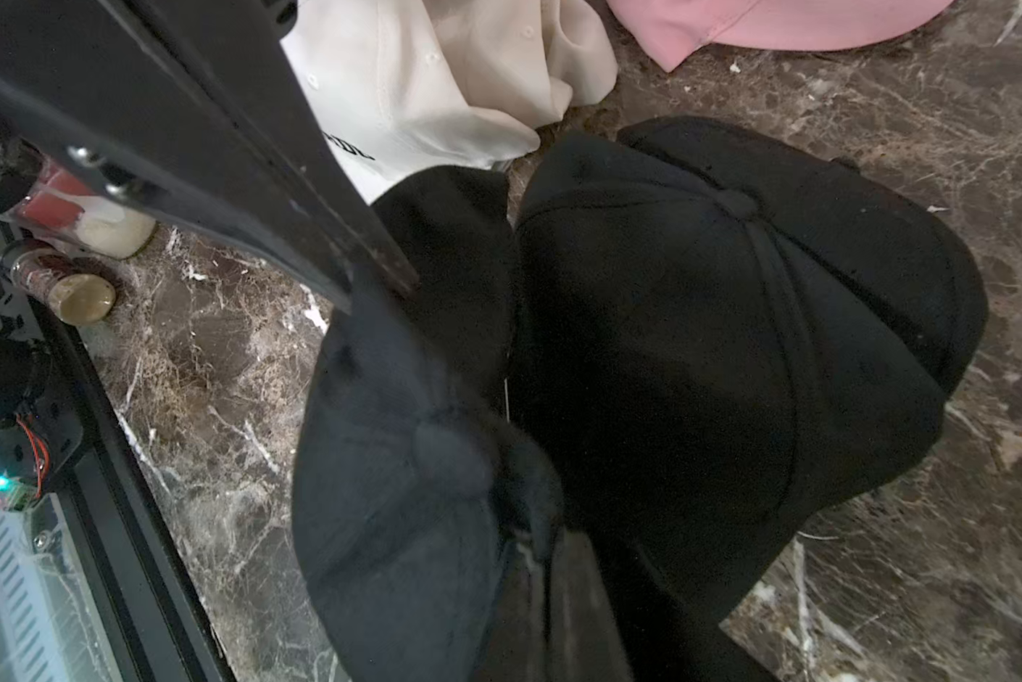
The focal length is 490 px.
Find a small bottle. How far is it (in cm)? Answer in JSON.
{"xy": [78, 294], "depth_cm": 39.5}
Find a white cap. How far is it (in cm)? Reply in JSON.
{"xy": [421, 94], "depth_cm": 23.7}
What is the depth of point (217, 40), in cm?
8.7
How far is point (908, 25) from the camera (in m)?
0.279
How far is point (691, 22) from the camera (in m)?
0.308
